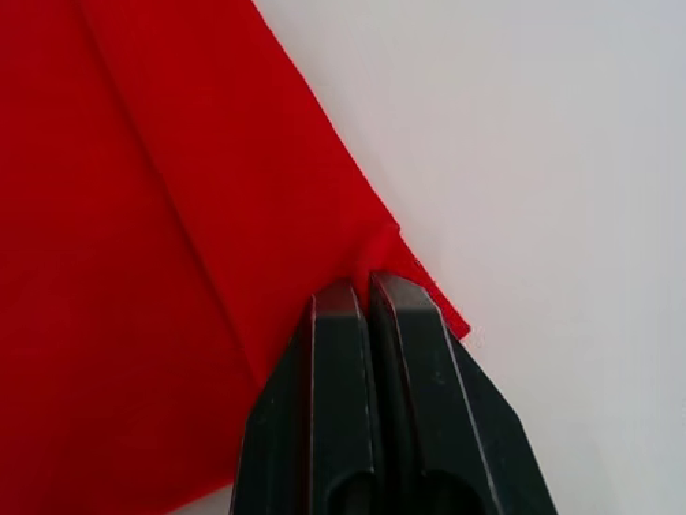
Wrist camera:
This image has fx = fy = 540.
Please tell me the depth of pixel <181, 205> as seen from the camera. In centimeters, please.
11.0
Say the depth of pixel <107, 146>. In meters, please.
0.121
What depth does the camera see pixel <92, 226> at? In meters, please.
0.111
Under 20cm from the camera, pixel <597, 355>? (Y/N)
Y.
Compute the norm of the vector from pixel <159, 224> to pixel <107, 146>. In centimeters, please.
2.7
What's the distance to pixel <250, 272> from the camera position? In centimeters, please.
10.2
